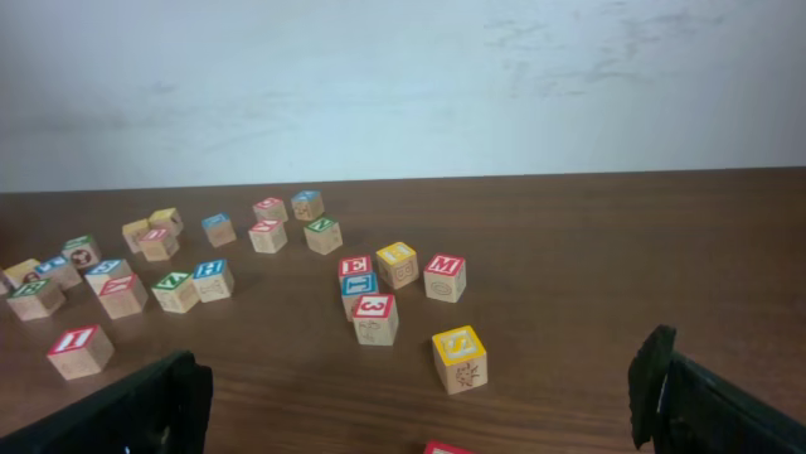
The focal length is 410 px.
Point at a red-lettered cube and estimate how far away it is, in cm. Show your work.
Pixel: (124, 295)
Opposite edges: (118, 279), (128, 314)
Size in pixels = √((128 - 118)² + (314 - 279)²) = 36 px
Actual size ≈ 3.8 cm
Distance = focal length · actual size / size in pixels = 410 · 3.8 / 36 = 43.3 cm
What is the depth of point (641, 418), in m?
0.088
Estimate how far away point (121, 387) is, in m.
0.070
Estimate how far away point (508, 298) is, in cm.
37.2
